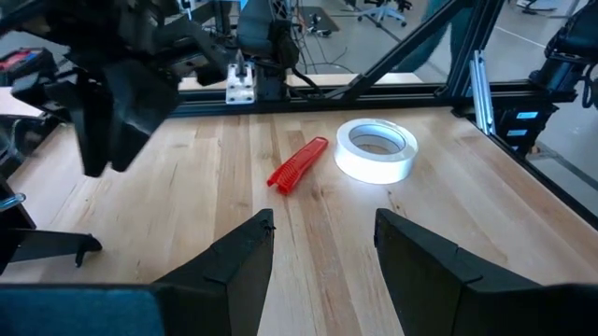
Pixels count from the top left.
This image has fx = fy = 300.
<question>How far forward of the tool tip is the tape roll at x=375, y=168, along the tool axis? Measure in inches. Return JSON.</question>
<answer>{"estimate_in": 11.0}</answer>
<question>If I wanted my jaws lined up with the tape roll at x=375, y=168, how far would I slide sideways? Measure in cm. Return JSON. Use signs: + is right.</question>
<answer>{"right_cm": 8.6}</answer>
